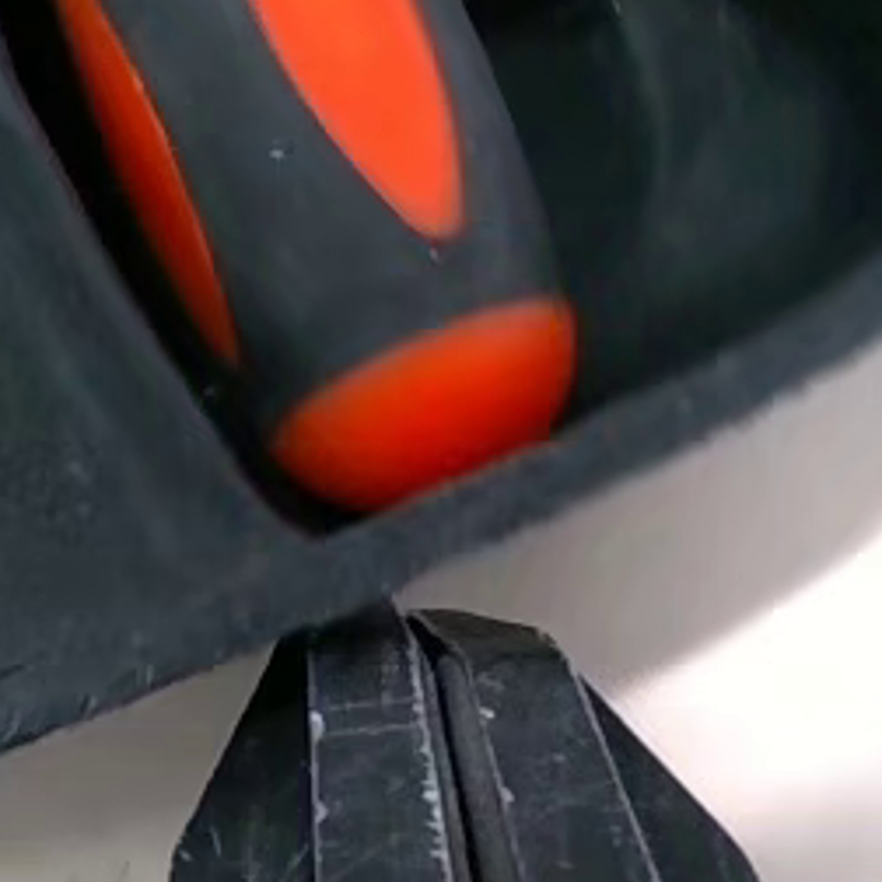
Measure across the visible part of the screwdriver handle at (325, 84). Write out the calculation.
True span ≈ 2.6 cm
Edges: (118, 169), (471, 25)
Span in the image = sqrt((471 - 118)^2 + (169 - 25)^2) = 381 px
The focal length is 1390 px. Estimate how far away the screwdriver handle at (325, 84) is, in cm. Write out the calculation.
Distance from the camera = focal length * true span / span in the image = 1390 * 2.6 / 381 = 9.5 cm
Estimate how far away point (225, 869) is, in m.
0.073
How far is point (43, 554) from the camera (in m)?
0.091
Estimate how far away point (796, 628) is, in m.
0.114
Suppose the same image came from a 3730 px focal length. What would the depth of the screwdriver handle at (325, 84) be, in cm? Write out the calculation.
Distance from the camera = focal length * true span / span in the image = 3730 * 2.6 / 381 = 25.5 cm
